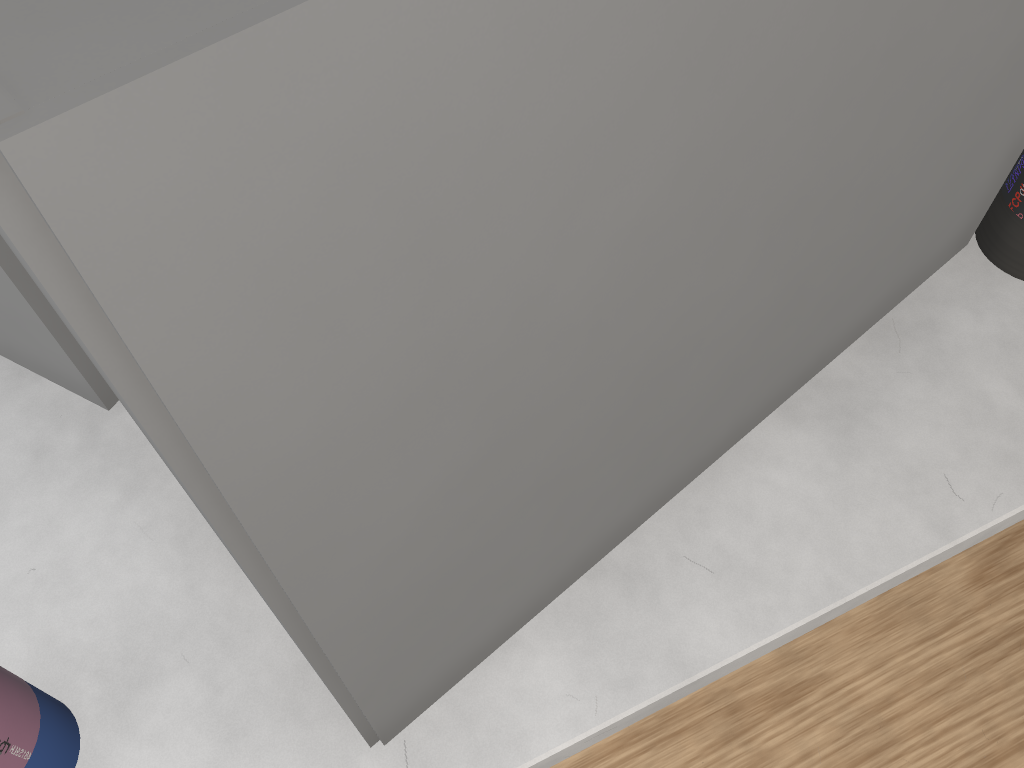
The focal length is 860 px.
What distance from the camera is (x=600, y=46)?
0.183 meters

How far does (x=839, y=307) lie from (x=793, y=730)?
780 mm

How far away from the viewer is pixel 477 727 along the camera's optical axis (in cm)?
40.5

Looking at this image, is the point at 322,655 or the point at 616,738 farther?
the point at 616,738

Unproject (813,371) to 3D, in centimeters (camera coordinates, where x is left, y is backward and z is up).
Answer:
(-17.7, -50.5, 0.7)

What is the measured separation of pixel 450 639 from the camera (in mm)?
367

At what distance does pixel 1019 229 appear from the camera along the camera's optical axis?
1.749ft

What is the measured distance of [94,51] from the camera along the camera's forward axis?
0.405 ft

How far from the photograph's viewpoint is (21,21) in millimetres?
128

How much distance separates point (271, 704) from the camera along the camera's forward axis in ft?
1.354

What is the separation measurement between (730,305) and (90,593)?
13.86 inches

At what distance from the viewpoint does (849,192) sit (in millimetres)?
348

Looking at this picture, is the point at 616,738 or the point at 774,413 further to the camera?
the point at 616,738

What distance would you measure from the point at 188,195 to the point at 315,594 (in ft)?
0.493

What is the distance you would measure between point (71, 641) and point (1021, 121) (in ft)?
1.851

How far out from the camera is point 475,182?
184 mm

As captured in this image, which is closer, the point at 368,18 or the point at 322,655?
the point at 368,18

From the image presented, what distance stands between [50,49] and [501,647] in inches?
14.01

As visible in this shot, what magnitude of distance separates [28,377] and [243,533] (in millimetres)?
388

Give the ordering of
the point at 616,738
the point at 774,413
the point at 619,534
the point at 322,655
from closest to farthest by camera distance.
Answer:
the point at 322,655 < the point at 619,534 < the point at 774,413 < the point at 616,738

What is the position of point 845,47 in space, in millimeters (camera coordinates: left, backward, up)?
(-102, -262, 102)

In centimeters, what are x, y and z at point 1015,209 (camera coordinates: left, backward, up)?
(-31.0, -53.0, 10.7)

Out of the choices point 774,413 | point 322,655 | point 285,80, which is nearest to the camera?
point 285,80
